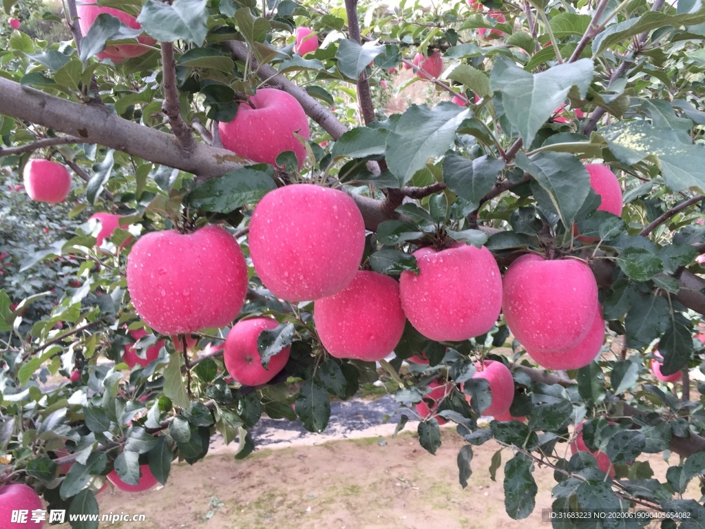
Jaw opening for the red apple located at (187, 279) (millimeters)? Approximately 77 mm.
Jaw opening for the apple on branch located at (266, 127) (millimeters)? Approximately 80 mm.
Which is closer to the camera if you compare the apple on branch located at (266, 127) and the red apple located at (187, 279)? The red apple, I think.
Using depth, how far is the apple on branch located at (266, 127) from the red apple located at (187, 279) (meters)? It comes to 0.162 m.
